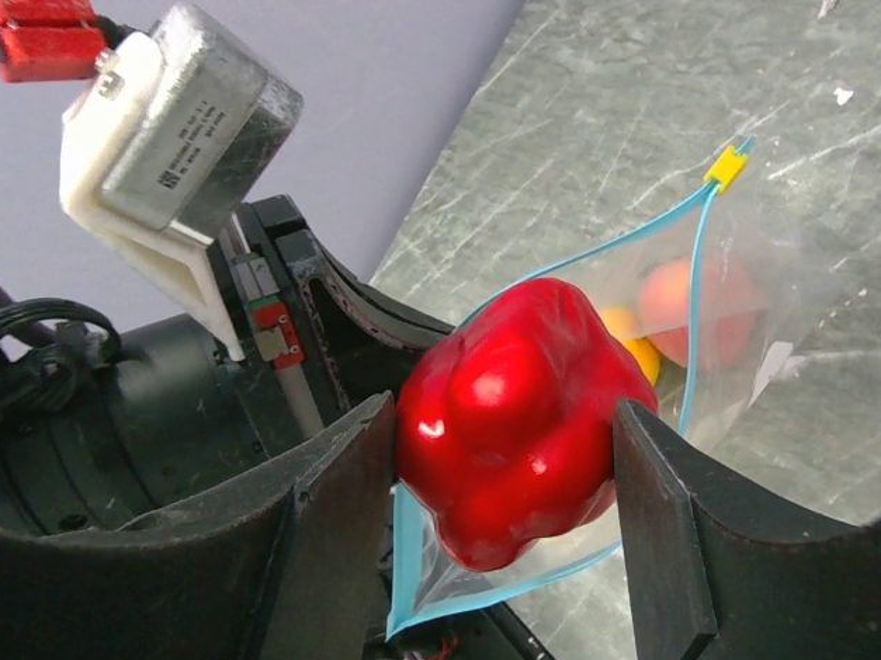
(1) How wide do my fingers need to spread to hold the red pepper?
Solution: Roughly 2.5 inches.
(2) What's the distance from my viewpoint to the red pepper?
Solution: Roughly 5.1 inches.
